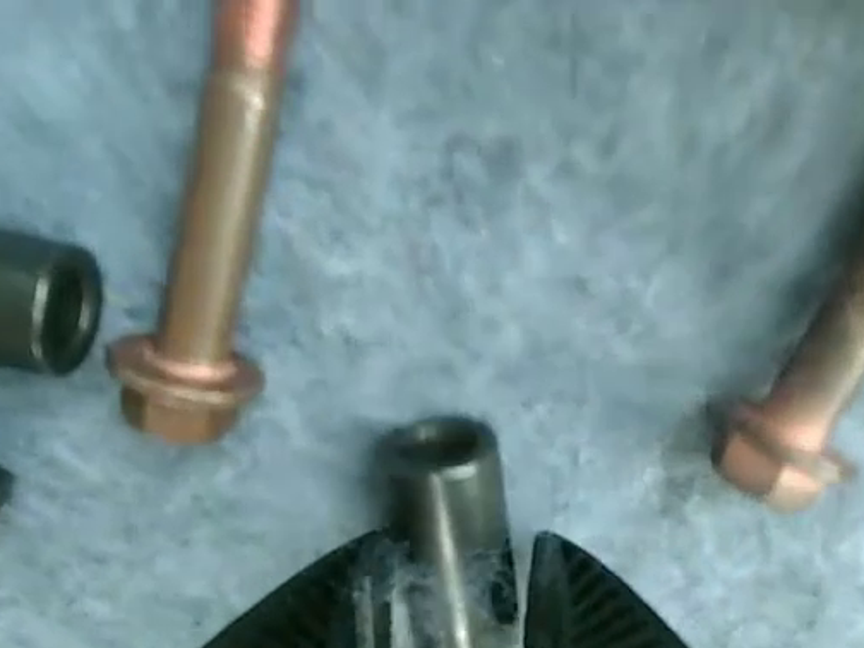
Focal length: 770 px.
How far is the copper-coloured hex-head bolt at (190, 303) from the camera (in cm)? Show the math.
Real size ≈ 4.8 cm
Opposite edges: (180, 443), (209, 72)
Apparent size = sqrt((209 - 180)^2 + (443 - 72)^2) = 372 px
Depth = focal length * real size / apparent size = 770 * 4.8 / 372 = 9.9 cm
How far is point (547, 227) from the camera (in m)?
0.105
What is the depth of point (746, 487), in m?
0.107
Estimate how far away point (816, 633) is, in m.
0.131
